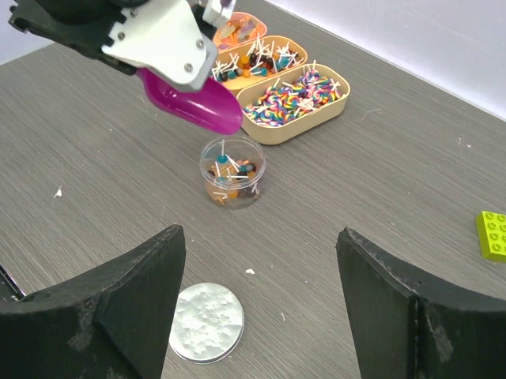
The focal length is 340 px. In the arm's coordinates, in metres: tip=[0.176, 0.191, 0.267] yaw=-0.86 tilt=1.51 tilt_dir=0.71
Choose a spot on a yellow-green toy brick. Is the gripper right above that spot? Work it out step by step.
Yellow-green toy brick: at (498, 250)
Spot straight below the gripper: (248, 357)
Error right in the picture ≈ 0.310 m
Error up in the picture ≈ 0.121 m
Picture right, in the arm's axes = (cos(yaw), sin(yaw)) = (cos(-0.86), sin(-0.86)) = (0.652, -0.758)
Picture up, in the arm's axes = (-sin(yaw), cos(yaw)) = (0.758, 0.652)
Move = error right × picture right + error up × picture up = 0.310 × (0.652, -0.758) + 0.121 × (0.758, 0.652) = (0.294, -0.156) m
Goal = tip + move = (0.176, 0.191) + (0.294, -0.156) = (0.470, 0.035) m
Length of the move = √(0.294² + (-0.156)²) = 0.333 m
Lined up (within 0.02 m)? 0.333 ≥ 0.02, so no
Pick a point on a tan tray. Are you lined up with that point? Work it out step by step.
Tan tray: at (267, 134)
Spot straight below the gripper: (248, 357)
Error right in the picture ≈ 0.020 m
Error up in the picture ≈ 0.297 m
Picture right, in the arm's axes = (cos(yaw), sin(yaw)) = (cos(-0.86), sin(-0.86)) = (0.652, -0.758)
Picture up, in the arm's axes = (-sin(yaw), cos(yaw)) = (0.758, 0.652)
Move = error right × picture right + error up × picture up = 0.020 × (0.652, -0.758) + 0.297 × (0.758, 0.652) = (0.238, 0.178) m
Goal = tip + move = (0.176, 0.191) + (0.238, 0.178) = (0.414, 0.369) m
Length of the move = √(0.238² + 0.178²) = 0.297 m
Lined up (within 0.02 m)? 0.297 ≥ 0.02, so no
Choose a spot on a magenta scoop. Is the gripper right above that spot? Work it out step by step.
Magenta scoop: at (209, 108)
Spot straight below the gripper: (248, 357)
Error right in the picture ≈ -0.053 m
Error up in the picture ≈ 0.234 m
Picture right, in the arm's axes = (cos(yaw), sin(yaw)) = (cos(-0.86), sin(-0.86)) = (0.652, -0.758)
Picture up, in the arm's axes = (-sin(yaw), cos(yaw)) = (0.758, 0.652)
Move = error right × picture right + error up × picture up = -0.053 × (0.652, -0.758) + 0.234 × (0.758, 0.652) = (0.143, 0.193) m
Goal = tip + move = (0.176, 0.191) + (0.143, 0.193) = (0.319, 0.384) m
Length of the move = √(0.143² + 0.193²) = 0.240 m
Lined up (within 0.02 m)? 0.240 ≥ 0.02, so no
